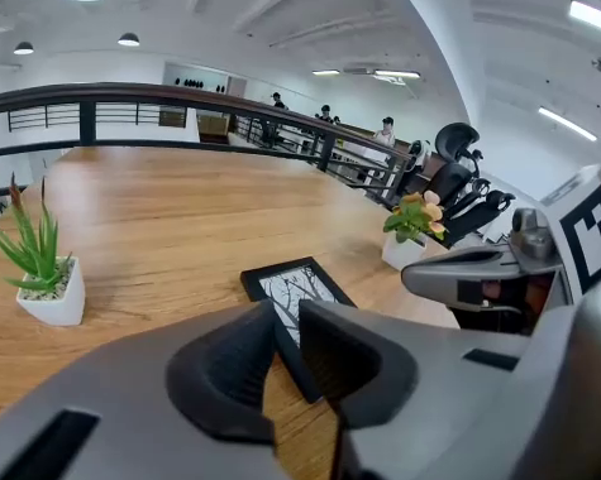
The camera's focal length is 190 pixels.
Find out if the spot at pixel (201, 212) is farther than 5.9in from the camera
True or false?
True

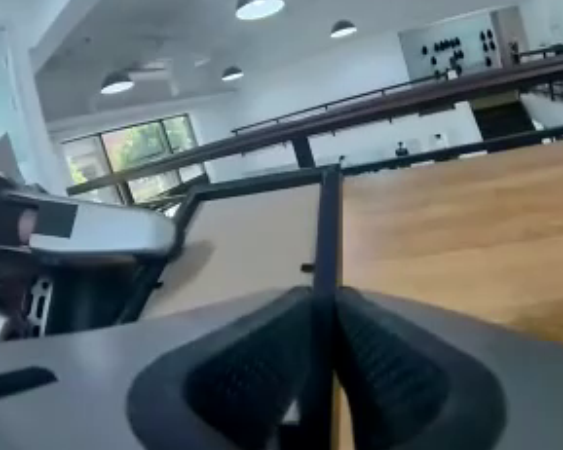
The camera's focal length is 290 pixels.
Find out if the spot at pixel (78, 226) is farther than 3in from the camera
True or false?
True

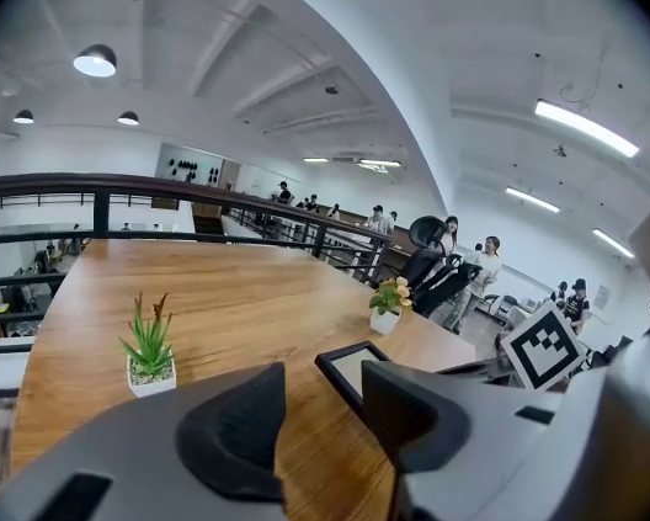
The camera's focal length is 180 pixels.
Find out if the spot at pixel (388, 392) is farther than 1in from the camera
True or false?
True

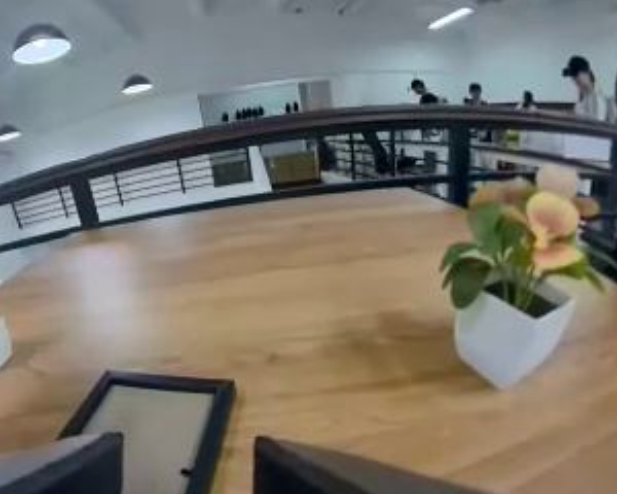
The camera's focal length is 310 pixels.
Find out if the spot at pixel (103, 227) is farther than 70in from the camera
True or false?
False

